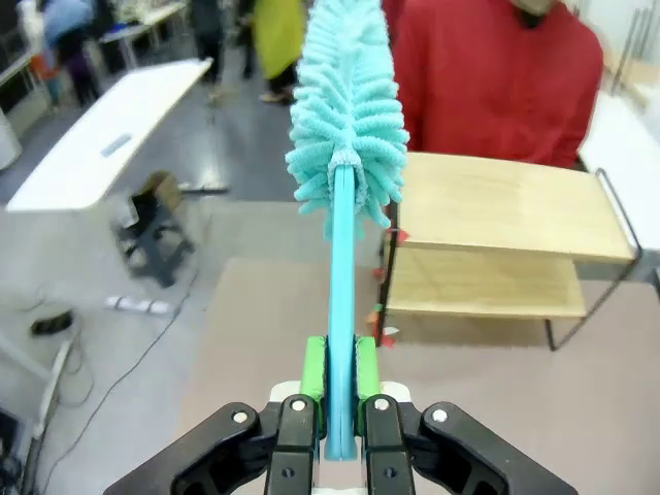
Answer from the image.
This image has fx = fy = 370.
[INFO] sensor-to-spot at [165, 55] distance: 3.71 m.
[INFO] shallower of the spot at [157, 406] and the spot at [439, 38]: The spot at [439, 38].
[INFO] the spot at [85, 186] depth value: 1.17 m.
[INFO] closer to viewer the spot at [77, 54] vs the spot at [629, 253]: The spot at [629, 253].
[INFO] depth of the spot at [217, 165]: 2.58 m.
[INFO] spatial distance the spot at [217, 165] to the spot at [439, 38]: 2.25 m.
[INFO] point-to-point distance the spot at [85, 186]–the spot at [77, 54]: 3.27 m.
